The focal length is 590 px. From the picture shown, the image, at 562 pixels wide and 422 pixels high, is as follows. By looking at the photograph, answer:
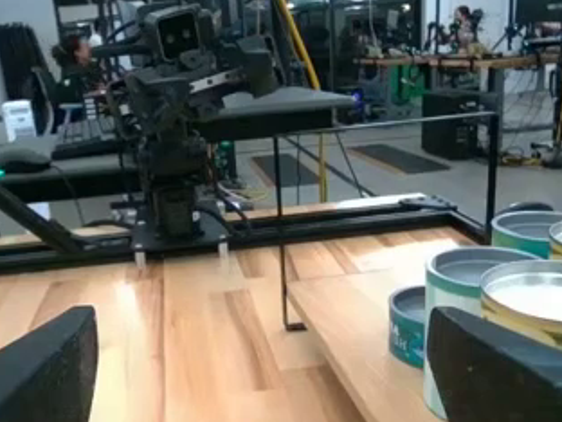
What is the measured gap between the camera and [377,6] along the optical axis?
5.027 meters

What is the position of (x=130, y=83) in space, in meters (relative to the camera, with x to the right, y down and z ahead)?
(-0.146, -0.122, 0.554)

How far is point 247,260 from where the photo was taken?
2.374 ft

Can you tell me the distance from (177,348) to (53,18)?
4.835 metres

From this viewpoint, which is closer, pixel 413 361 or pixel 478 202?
pixel 413 361

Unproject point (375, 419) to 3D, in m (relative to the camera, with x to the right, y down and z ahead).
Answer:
(0.053, 0.119, 0.337)

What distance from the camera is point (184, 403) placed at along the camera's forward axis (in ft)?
1.418

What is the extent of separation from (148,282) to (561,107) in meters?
4.463

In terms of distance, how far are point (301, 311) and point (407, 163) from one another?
177.56 inches

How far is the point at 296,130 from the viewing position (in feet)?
3.686

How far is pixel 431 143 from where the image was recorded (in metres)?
5.189

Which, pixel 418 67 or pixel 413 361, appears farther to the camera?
pixel 418 67

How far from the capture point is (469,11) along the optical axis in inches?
194.86

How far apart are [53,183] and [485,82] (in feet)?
15.172

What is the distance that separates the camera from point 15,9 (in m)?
4.601

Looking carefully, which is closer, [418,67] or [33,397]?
[33,397]

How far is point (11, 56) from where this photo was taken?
435.5 centimetres

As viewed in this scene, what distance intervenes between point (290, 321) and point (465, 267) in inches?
9.39

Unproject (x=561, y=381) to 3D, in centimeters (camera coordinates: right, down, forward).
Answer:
(3.5, 2.2, 7.7)

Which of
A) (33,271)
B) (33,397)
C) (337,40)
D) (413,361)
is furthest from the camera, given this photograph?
(337,40)

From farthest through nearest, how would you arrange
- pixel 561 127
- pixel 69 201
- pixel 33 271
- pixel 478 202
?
pixel 561 127 > pixel 478 202 > pixel 69 201 > pixel 33 271

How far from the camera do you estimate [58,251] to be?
2.414ft

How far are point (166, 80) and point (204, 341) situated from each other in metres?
0.247
